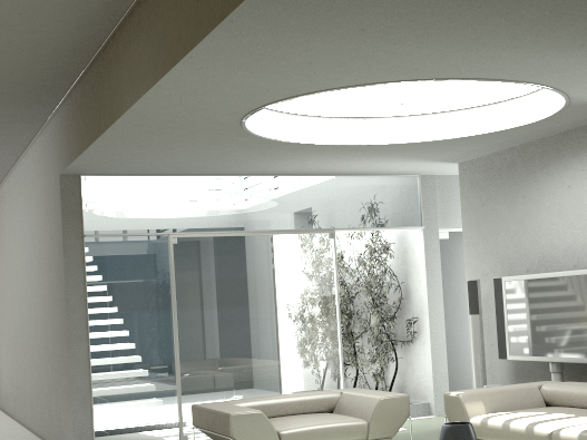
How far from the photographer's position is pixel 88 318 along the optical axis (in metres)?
9.52

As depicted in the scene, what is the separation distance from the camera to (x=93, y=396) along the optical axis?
373 inches

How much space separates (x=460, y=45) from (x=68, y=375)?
5.60m

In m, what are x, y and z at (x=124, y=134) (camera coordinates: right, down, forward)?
(-1.28, -0.65, 7.66)

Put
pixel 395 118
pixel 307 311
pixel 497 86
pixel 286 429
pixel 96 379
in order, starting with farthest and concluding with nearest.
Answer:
pixel 307 311 → pixel 96 379 → pixel 395 118 → pixel 497 86 → pixel 286 429

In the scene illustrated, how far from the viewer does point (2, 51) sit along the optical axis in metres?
7.45

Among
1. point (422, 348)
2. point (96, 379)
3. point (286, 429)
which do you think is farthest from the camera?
point (422, 348)

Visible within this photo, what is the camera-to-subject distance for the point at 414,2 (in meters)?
4.68

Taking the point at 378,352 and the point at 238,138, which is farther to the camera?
the point at 378,352

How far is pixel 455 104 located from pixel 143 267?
11.3ft

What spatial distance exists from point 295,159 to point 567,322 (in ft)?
9.73

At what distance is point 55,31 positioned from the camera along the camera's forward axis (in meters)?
7.00

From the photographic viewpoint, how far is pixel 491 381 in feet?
31.9

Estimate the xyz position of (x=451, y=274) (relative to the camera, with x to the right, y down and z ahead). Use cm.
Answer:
(182, 63, 1126)

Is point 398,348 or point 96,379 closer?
point 96,379

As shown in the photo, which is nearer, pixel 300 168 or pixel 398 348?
pixel 300 168

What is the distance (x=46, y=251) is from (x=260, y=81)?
16.9ft

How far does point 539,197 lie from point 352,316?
3.58 meters

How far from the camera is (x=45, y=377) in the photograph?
10969 millimetres

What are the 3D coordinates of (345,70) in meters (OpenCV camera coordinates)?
(0.32, -0.89, 5.96)

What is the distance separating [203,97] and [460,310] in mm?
5673

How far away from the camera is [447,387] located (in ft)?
35.7

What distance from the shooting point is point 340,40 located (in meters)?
5.28
